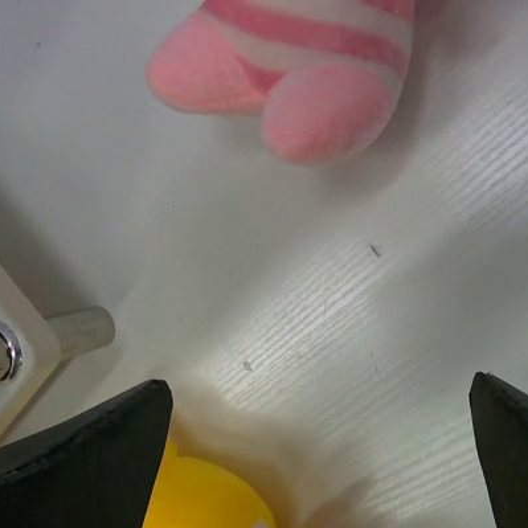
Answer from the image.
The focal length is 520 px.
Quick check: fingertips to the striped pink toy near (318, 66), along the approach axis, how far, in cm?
~9.4 cm
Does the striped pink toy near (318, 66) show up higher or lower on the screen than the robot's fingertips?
higher
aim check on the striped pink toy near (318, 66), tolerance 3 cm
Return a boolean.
false
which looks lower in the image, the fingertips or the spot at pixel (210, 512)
the spot at pixel (210, 512)
